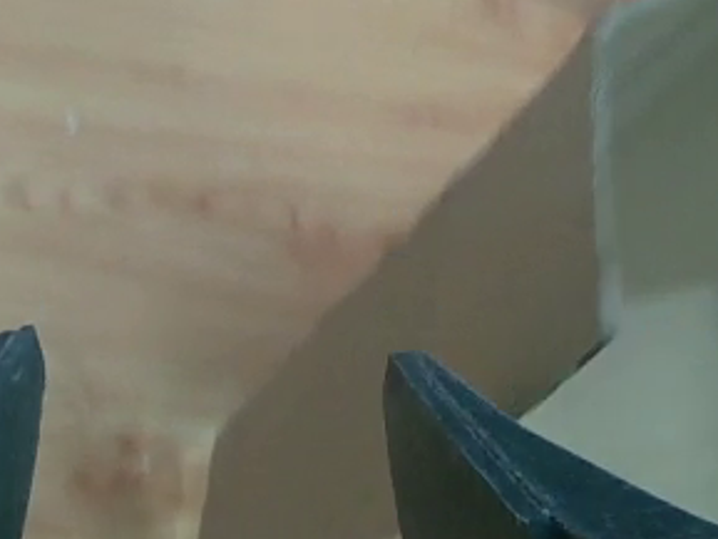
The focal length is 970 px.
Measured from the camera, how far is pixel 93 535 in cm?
25.9

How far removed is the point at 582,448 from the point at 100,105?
0.751ft

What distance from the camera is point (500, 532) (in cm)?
9.1

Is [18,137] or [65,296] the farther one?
[18,137]

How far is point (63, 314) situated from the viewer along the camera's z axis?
0.29 m

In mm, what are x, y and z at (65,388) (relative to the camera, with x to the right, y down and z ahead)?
(-87, 36, 280)

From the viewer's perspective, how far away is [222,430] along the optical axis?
29.3cm

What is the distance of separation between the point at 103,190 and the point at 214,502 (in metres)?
0.12

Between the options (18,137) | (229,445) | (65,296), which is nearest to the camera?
(229,445)

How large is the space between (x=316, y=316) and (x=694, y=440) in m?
0.17

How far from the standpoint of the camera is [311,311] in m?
0.36

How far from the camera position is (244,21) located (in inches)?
17.51

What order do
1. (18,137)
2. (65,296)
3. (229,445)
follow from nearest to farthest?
(229,445), (65,296), (18,137)

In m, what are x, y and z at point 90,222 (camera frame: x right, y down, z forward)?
(-0.092, -0.016, 0.322)

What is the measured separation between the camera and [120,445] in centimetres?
28.0

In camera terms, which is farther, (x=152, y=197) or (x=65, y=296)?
(x=152, y=197)

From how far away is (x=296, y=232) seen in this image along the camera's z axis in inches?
14.91

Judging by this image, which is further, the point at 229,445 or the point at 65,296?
the point at 65,296

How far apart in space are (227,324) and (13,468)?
0.670 feet

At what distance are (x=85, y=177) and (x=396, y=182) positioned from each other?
151 mm

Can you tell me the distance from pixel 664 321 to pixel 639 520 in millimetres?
360

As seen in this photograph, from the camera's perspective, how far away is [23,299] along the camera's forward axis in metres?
0.29

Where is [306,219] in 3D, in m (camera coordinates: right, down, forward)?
(-0.021, -0.020, 0.386)
